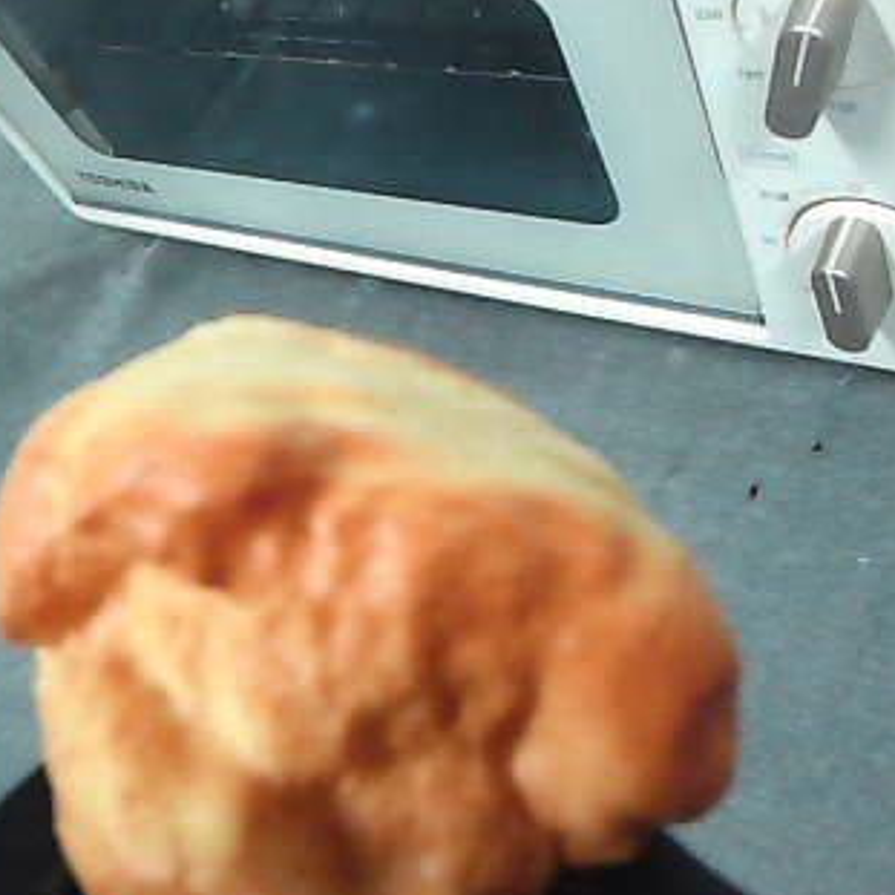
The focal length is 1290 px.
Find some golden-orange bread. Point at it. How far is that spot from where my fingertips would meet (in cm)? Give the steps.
Where the fingertips would meet: at (315, 716), depth ~ 12.3 cm
Golden-orange bread: at (381, 660), depth ~ 7.6 cm
Forward = object depth - fingertip depth = 7.6 - 12.3 = -4.7 cm
Right of the fingertips ~ 0.4 cm
Down from the fingertips ~ -1.5 cm
Distance = sqrt(forward**2 + right**2 + down**2) = sqrt((-4.7)**2 + 0.4**2 + (-1.5)**2) = 4.9 cm
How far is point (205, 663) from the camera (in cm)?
7.8
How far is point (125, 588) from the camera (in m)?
0.082
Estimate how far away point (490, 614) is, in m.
0.079
